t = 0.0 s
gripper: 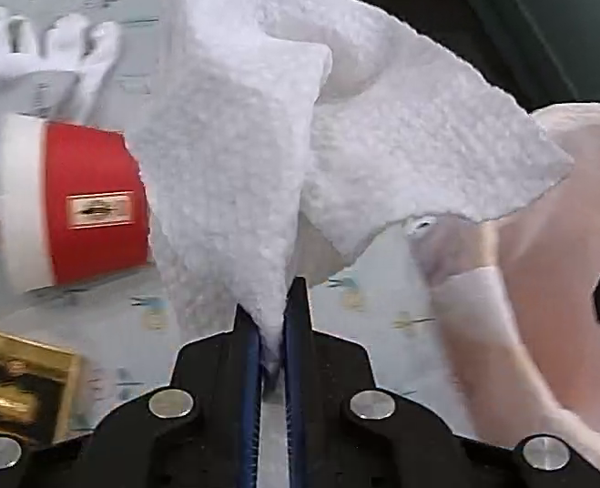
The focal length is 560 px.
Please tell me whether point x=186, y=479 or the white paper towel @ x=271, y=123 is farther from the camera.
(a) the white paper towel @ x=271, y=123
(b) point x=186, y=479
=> (a) the white paper towel @ x=271, y=123
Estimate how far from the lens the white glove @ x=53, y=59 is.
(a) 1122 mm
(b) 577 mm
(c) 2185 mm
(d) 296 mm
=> (d) 296 mm
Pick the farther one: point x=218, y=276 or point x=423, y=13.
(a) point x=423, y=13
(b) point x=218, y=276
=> (a) point x=423, y=13
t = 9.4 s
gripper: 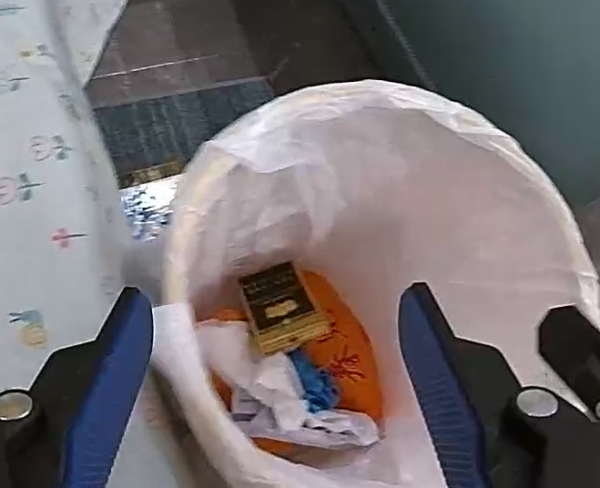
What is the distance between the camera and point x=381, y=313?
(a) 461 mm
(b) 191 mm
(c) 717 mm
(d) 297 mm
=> (a) 461 mm
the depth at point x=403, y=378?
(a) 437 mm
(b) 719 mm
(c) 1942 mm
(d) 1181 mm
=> (a) 437 mm
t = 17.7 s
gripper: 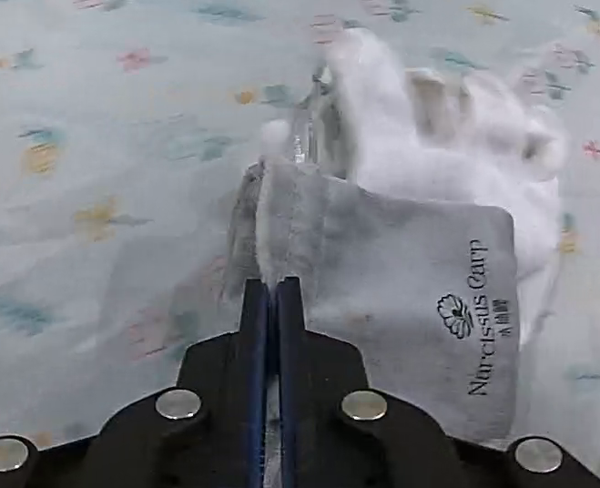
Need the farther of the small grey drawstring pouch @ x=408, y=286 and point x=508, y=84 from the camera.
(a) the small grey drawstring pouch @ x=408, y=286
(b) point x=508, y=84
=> (b) point x=508, y=84
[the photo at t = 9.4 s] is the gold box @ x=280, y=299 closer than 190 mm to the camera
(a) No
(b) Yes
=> (a) No
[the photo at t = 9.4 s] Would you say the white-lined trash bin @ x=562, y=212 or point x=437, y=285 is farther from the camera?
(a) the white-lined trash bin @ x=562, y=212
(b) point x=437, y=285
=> (b) point x=437, y=285
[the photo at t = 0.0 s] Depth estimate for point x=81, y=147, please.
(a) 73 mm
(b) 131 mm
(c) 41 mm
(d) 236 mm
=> (d) 236 mm
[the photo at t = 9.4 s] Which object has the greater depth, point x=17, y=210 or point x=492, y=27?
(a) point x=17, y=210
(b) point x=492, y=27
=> (b) point x=492, y=27
